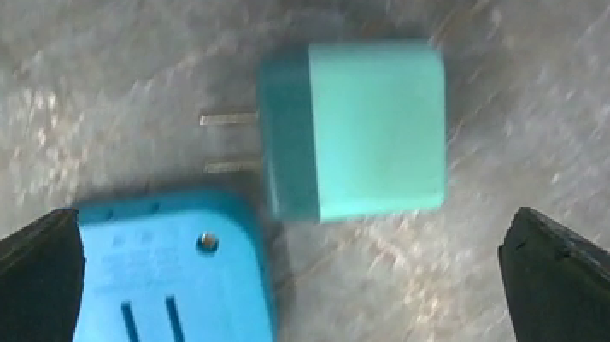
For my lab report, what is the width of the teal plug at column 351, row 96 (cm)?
4.5 centimeters

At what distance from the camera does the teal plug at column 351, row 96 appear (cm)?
17.5 centimeters

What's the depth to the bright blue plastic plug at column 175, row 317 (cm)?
20.7 centimeters

